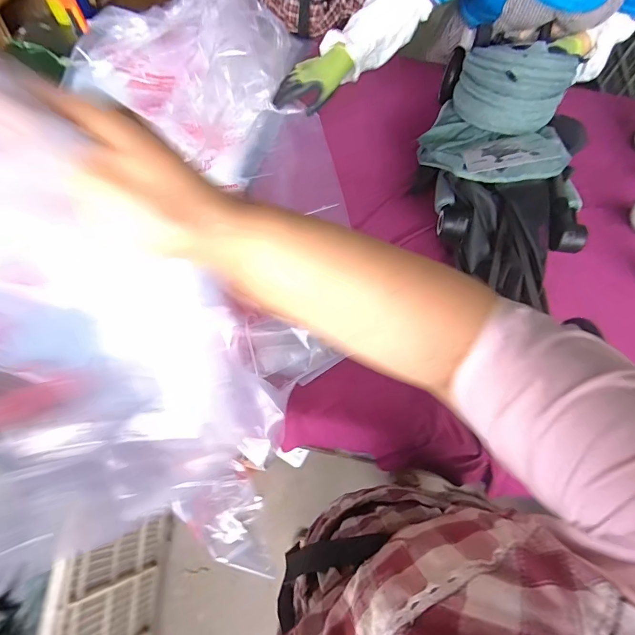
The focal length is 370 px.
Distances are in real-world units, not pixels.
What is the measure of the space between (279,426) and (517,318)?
1.410 ft

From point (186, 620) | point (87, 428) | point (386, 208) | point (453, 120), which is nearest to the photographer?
point (87, 428)

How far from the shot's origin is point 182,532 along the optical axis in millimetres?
1297

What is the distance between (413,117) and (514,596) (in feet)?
4.20

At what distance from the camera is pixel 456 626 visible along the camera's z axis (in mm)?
192

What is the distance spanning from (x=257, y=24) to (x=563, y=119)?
0.95 meters

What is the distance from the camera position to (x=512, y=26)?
109.3 centimetres

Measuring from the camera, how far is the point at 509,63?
80.0cm

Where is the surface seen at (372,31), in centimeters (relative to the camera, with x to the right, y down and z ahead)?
(13.5, -70.8, 92.4)

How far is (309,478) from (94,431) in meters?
1.26

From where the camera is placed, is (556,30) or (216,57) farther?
(556,30)

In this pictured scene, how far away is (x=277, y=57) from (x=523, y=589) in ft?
4.08

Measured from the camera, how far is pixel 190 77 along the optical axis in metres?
0.87

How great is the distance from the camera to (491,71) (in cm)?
83.8

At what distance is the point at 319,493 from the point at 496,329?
4.537 feet

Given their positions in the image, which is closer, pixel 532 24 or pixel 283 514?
pixel 532 24

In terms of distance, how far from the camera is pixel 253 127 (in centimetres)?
91.3

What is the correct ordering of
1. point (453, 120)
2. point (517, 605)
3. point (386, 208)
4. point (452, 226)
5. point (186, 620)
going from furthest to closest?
1. point (186, 620)
2. point (386, 208)
3. point (453, 120)
4. point (452, 226)
5. point (517, 605)

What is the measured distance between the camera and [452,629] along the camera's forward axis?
0.19 metres

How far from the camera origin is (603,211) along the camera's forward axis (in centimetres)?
125.2

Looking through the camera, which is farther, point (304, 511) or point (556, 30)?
point (304, 511)

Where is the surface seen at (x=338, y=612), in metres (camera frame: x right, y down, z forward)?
(0.015, 0.204, 0.258)

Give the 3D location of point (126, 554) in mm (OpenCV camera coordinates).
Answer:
(-516, 640, 1010)
